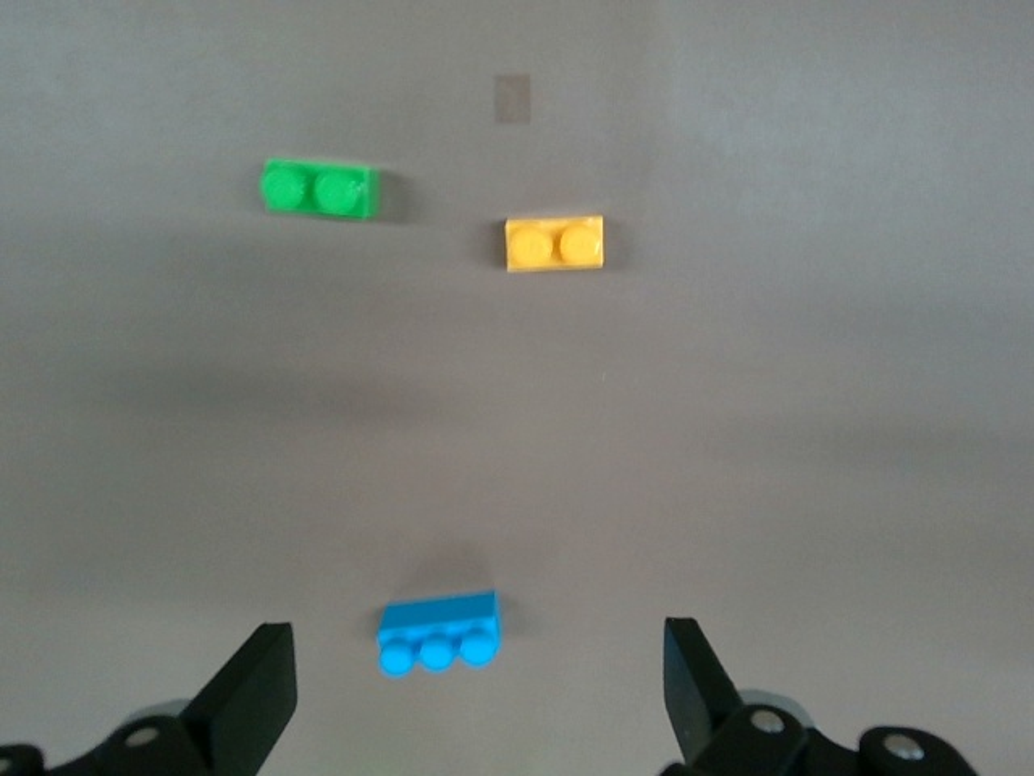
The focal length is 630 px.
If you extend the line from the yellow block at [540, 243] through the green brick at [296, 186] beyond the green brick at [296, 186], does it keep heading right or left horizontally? Left.
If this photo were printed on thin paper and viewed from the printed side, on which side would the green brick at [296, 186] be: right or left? Left.
